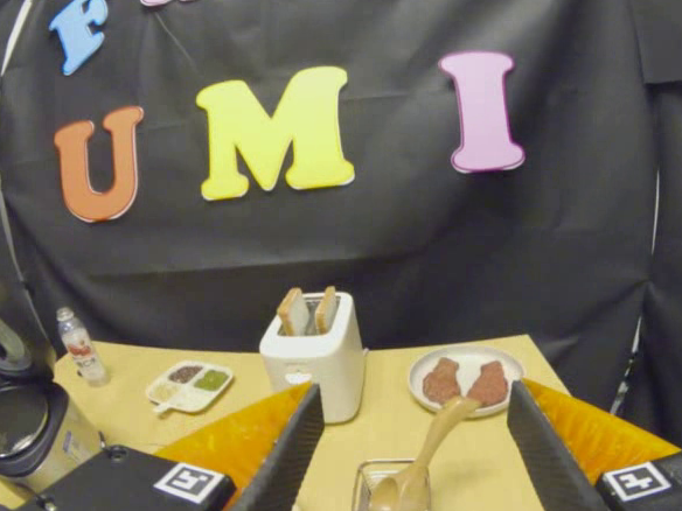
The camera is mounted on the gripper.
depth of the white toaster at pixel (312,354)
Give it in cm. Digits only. 50.3
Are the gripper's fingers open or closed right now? They are open.
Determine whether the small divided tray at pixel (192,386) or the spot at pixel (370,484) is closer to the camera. spot at pixel (370,484)
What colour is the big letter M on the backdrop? The letter M is yellow.
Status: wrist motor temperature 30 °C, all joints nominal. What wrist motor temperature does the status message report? 30 °C
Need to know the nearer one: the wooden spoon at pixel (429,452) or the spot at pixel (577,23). wooden spoon at pixel (429,452)
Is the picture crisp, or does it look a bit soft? The picture looks a bit soft, with fine details slightly blurred.
